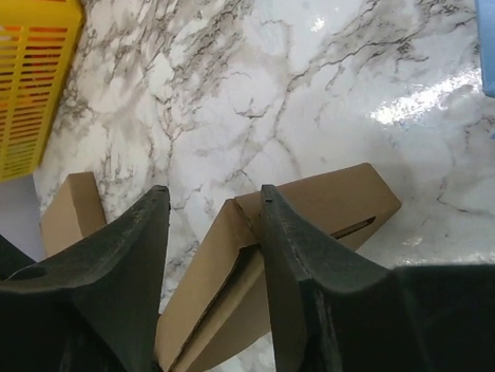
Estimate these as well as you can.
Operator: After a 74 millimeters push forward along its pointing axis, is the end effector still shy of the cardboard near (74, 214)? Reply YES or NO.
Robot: YES
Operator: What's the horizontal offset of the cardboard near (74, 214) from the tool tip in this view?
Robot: left: 17.4 centimeters
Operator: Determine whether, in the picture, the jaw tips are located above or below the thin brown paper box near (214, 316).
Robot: above
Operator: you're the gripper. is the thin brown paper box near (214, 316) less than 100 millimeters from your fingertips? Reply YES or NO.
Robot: YES
